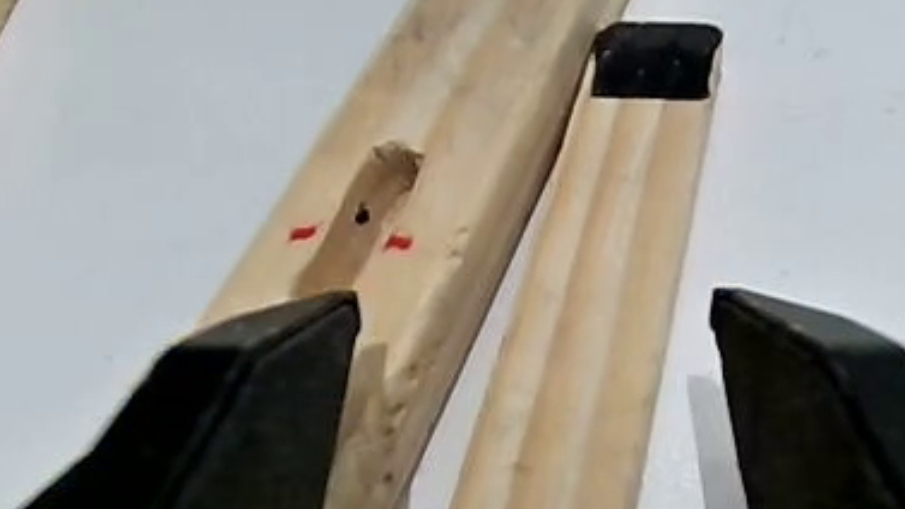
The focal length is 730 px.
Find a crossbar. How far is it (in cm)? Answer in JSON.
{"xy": [613, 207], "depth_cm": 11.9}
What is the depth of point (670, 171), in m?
0.122
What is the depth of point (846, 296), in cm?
11.7
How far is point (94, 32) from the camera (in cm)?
19.2
